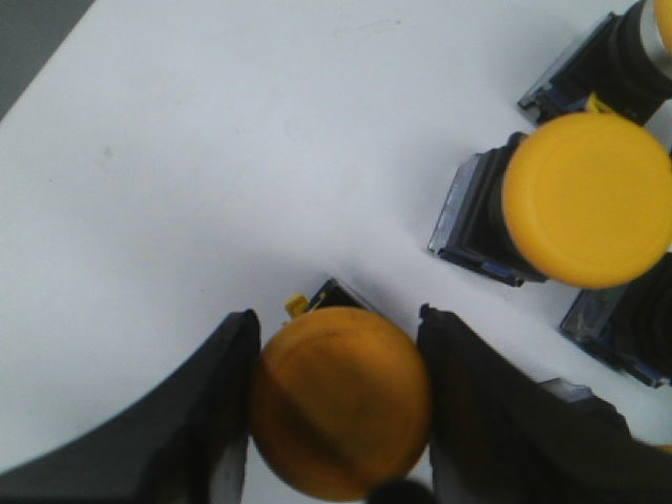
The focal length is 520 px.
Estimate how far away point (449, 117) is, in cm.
18.9
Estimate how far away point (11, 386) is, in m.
0.175
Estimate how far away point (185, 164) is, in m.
0.182
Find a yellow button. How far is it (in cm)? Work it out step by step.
Pixel: (586, 189)
Endpoints: (586, 112), (586, 287)
Size in the image = 287 − 112 = 175 px
Real size ≈ 3.8 cm
Distance = focal length × real size ÷ size in the image = 520 × 3.8 ÷ 175 = 11.3 cm
